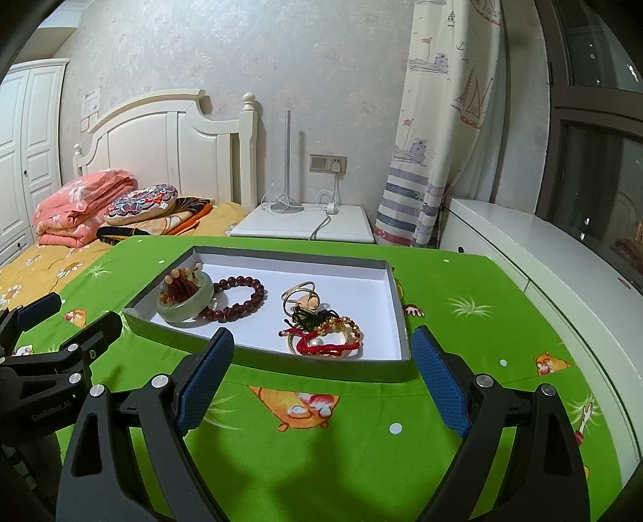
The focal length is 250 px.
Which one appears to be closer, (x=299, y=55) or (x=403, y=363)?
(x=403, y=363)

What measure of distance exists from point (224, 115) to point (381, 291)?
1.186m

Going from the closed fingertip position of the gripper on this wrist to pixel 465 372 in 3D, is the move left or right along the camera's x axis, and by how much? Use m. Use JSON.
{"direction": "right", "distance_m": 0.047}

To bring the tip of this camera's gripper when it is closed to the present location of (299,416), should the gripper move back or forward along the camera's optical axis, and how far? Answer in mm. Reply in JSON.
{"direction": "forward", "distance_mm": 35}

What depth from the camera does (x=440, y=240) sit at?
714mm

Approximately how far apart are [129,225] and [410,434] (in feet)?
3.496

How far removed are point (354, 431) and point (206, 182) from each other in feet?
4.238

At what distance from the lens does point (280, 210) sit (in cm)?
108.1

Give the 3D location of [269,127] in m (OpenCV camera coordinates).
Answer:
(-0.258, -0.659, 1.035)

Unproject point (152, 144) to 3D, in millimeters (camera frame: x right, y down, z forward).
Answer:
(-954, -675, 1021)

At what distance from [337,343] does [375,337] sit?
4.1 centimetres

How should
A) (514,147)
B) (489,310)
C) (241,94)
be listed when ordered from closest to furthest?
(489,310)
(514,147)
(241,94)

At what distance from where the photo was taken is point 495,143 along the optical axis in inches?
21.77

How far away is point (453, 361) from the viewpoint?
7.4 centimetres

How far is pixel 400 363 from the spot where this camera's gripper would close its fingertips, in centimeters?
9.0

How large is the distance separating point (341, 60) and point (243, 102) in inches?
20.27

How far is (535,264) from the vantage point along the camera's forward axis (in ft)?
0.975

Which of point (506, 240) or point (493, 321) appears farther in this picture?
point (506, 240)

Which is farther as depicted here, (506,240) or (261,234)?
(261,234)

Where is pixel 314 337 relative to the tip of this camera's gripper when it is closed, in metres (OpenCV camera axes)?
(-0.010, 0.034, 0.109)

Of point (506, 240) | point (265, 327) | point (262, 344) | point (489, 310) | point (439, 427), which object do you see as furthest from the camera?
point (506, 240)

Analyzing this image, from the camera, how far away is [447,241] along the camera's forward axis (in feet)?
2.193

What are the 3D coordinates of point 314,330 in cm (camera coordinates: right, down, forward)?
(-0.9, 6.4, 24.1)

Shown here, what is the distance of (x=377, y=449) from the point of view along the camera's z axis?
5.51 inches

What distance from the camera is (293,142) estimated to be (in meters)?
1.068

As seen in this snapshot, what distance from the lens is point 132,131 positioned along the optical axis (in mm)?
964

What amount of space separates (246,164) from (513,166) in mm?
1120
